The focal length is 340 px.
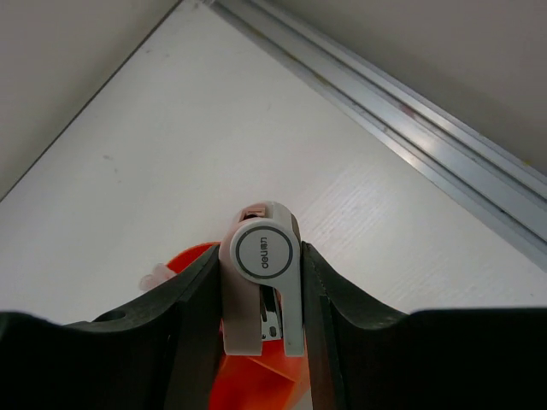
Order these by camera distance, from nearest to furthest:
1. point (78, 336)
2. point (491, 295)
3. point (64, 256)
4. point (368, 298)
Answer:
point (78, 336)
point (368, 298)
point (491, 295)
point (64, 256)

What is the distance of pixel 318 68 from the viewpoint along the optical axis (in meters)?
0.406

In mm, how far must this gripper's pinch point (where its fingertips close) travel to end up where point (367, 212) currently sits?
209

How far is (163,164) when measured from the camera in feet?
1.472

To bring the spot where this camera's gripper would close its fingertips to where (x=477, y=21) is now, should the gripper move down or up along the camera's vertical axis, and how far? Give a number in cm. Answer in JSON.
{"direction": "up", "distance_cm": 15.5}

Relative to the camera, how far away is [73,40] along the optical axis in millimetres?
492

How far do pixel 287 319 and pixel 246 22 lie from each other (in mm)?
455

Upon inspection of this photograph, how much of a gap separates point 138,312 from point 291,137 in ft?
1.092

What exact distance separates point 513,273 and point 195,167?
1.148 ft

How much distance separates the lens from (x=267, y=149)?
1.298ft

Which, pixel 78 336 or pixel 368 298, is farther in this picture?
pixel 368 298

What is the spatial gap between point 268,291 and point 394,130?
0.934ft

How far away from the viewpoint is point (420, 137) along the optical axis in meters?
0.348

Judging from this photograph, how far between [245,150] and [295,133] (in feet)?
0.208

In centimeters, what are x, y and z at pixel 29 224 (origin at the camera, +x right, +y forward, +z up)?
(-38.2, 51.9, -2.6)

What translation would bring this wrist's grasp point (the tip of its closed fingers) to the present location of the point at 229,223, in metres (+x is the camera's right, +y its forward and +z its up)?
(-0.047, 0.238, 0.001)

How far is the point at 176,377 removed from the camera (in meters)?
0.072

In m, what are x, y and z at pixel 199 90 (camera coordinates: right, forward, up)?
(-0.103, 0.461, 0.160)

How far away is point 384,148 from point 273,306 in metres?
0.258

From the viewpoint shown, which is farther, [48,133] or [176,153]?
[48,133]

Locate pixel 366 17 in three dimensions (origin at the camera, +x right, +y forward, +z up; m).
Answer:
(0.094, 0.346, 0.197)

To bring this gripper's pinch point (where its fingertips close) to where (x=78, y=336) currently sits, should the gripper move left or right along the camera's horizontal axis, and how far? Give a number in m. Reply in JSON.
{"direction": "left", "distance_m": 0.020}

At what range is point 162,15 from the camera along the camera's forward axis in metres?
0.543

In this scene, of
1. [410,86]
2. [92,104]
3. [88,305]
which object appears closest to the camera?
[410,86]

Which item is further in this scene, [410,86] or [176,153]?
[176,153]

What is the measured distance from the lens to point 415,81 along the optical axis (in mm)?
363

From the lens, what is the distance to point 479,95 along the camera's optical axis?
30.1 centimetres
